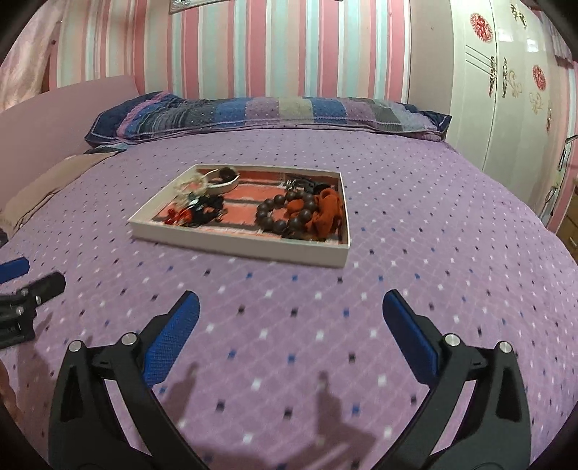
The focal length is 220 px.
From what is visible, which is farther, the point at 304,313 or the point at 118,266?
the point at 118,266

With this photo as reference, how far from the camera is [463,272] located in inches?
9.62

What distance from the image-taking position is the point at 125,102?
1130 mm

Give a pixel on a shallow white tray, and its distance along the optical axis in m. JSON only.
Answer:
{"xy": [238, 246], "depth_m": 0.272}

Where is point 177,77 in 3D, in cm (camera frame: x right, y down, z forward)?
(-89.0, -122.5, 132.5)

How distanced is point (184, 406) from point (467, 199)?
66.3 centimetres

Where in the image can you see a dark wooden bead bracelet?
(282, 213)

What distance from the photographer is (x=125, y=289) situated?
0.220 meters

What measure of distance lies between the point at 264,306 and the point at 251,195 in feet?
0.820

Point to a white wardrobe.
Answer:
(506,90)

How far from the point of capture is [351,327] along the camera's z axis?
0.648 ft

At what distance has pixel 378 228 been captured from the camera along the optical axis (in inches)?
13.21

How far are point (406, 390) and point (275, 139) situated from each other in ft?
2.778

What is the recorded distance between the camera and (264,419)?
124mm

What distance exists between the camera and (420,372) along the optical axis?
0.061 metres

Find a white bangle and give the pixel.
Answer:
(224, 181)

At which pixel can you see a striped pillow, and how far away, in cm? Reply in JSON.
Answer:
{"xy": [267, 112], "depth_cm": 96.8}

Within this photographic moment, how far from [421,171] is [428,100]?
3.333ft

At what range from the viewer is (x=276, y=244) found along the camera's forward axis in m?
0.262

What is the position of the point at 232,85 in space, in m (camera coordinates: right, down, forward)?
(-0.424, -1.092, 1.399)

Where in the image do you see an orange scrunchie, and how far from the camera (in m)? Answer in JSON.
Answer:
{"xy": [327, 213], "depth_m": 0.291}

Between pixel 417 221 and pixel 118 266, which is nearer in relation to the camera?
pixel 118 266

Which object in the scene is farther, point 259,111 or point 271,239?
point 259,111
